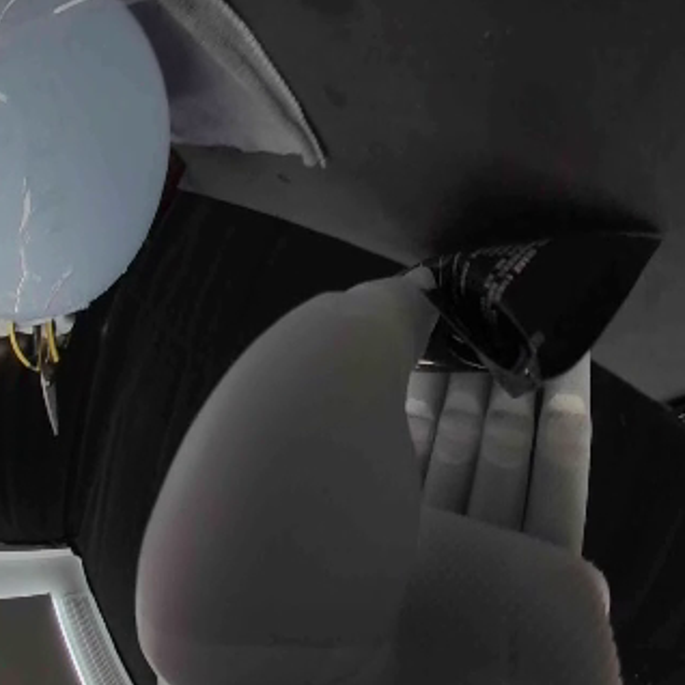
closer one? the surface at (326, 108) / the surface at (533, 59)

surface at (533, 59)

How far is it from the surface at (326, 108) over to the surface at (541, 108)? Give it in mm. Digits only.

114

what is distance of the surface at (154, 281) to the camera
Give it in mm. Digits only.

994

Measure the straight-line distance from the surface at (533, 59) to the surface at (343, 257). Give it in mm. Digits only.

633

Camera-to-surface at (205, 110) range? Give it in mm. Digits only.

204

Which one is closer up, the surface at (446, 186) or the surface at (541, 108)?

surface at (541, 108)

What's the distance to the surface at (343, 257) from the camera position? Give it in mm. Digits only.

691

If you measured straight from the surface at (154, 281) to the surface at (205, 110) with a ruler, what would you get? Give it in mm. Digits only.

999

